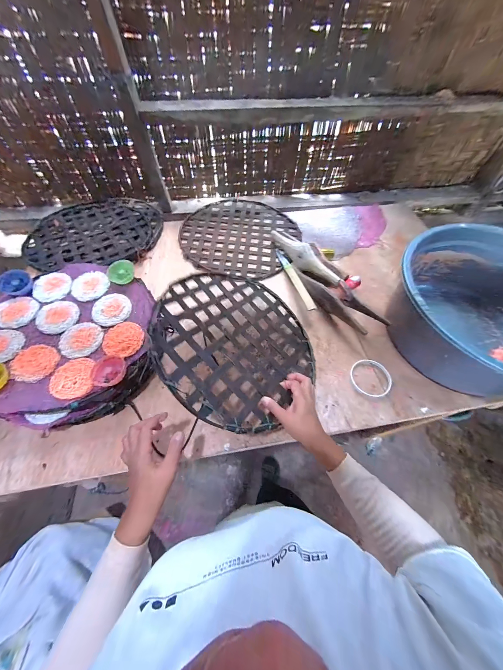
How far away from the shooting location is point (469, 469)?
130.0 cm

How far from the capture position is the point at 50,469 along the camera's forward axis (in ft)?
1.416

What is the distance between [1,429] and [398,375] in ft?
2.758

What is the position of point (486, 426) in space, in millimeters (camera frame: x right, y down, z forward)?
(1399, 544, 1426)

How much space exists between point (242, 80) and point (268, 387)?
0.912 meters

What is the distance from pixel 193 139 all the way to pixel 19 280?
69.0 centimetres

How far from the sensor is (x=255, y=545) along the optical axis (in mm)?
267

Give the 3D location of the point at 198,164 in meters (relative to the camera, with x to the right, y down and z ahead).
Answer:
(-0.194, -0.621, 0.872)

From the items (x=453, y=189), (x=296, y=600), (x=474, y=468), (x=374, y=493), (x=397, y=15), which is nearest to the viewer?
(x=296, y=600)

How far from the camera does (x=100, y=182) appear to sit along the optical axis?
86.3 cm

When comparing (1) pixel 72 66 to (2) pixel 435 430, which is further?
(2) pixel 435 430

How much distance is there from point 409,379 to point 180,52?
106.8cm

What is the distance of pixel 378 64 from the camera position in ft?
2.303

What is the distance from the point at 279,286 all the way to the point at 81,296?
0.490 metres

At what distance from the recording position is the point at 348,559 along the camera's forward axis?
22.8 centimetres

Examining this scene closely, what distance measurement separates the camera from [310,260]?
0.649 metres

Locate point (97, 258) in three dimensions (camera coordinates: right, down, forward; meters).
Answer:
(-0.444, -0.219, 0.688)

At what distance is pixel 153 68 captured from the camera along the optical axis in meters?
0.683

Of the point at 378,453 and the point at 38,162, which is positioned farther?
the point at 378,453

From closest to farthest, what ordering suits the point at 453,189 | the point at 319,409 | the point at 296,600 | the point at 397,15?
the point at 296,600 < the point at 319,409 < the point at 397,15 < the point at 453,189

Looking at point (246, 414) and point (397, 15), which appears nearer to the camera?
point (246, 414)

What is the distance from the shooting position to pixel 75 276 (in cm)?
57.2

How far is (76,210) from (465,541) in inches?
86.91
